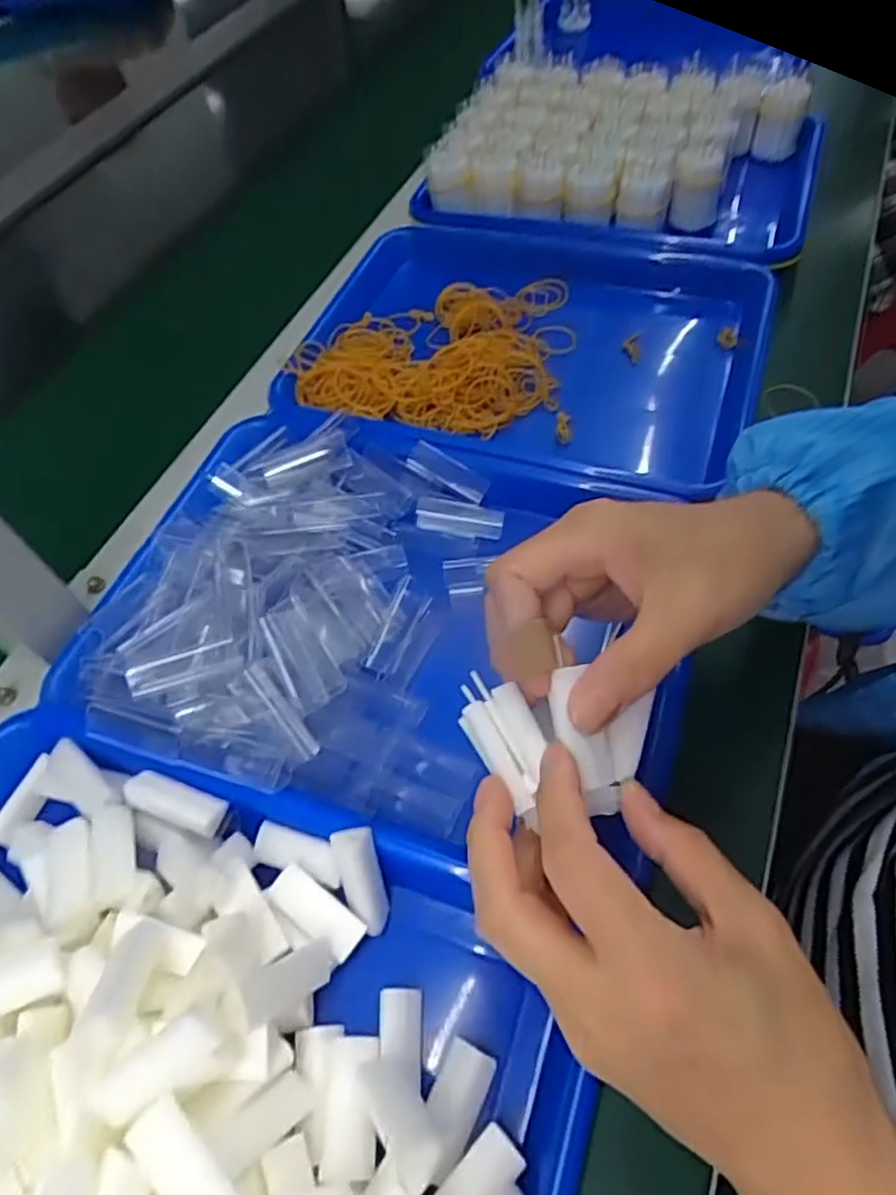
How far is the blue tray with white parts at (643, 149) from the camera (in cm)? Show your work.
Endpoints: (427, 151), (811, 202)
Physical size: about 35.5 cm
Apparent size = sqrt((811 - 427)^2 + (202 - 151)^2) = 387 px
Focal length: about 700 px
Depth = focal length * physical size / apparent size = 700 * 35.5 / 387 = 64.2 cm
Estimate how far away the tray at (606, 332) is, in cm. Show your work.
Endpoints: (300, 344), (758, 393)
Physical size: about 36.1 cm
Apparent size = sqrt((758 - 300)^2 + (393 - 344)^2) = 461 px
Depth = focal length * physical size / apparent size = 700 * 36.1 / 461 = 54.8 cm
